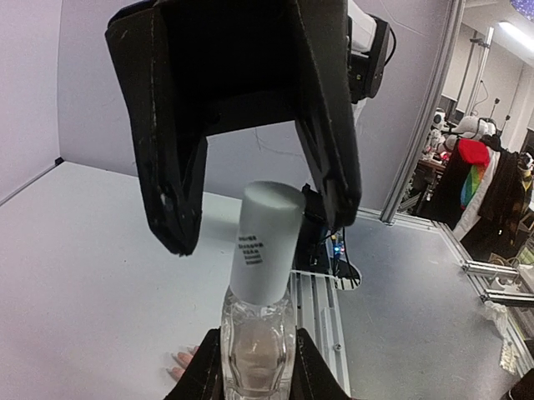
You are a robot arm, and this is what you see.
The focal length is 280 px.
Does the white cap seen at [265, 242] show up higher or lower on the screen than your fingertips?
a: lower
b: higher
b
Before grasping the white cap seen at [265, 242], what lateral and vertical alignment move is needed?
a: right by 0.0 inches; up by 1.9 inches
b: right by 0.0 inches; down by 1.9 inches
a
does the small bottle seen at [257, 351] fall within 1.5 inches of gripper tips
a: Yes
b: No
a
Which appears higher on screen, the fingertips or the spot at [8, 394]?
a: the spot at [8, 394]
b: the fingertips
b
